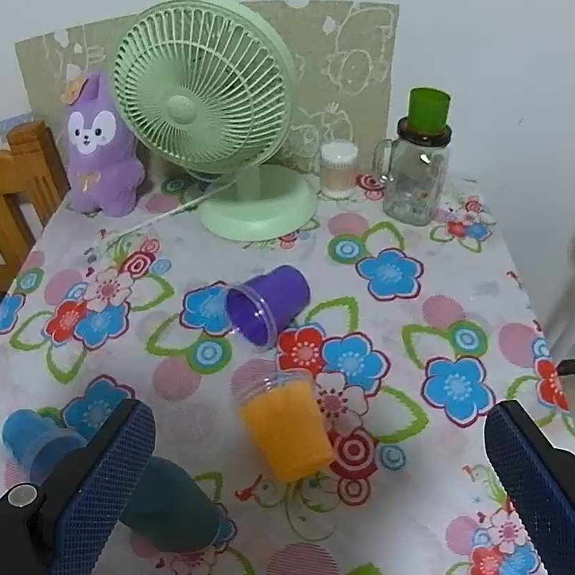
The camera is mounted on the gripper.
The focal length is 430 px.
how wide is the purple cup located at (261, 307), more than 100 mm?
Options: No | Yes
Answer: No
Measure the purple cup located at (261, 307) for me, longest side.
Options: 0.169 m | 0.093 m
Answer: 0.093 m
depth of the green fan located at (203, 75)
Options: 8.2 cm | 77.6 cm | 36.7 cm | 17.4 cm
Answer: 36.7 cm
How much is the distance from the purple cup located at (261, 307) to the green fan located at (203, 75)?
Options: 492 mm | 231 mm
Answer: 231 mm
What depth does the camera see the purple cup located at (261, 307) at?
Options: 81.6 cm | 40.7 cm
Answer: 40.7 cm
